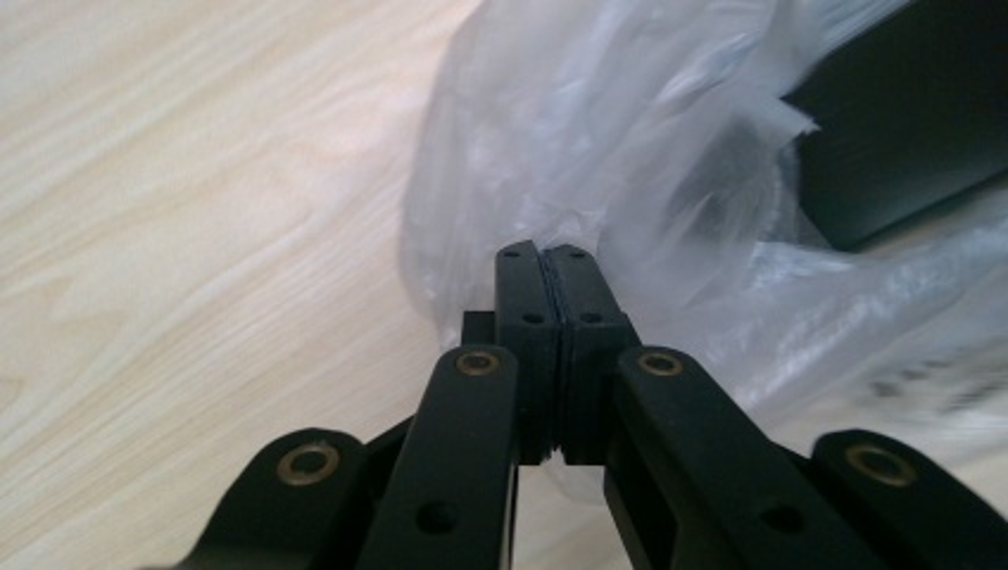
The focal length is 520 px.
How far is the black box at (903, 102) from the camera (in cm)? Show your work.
True size ~ 5.2 cm
Edges: (867, 31), (951, 196)
Size in pixels = sqrt((951 - 867)**2 + (196 - 31)**2) = 185 px
Depth = focal length * true size / size in pixels = 520 * 5.2 / 185 = 14.6 cm
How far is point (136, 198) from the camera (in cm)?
17.2
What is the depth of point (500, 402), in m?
0.068
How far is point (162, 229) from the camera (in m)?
0.170
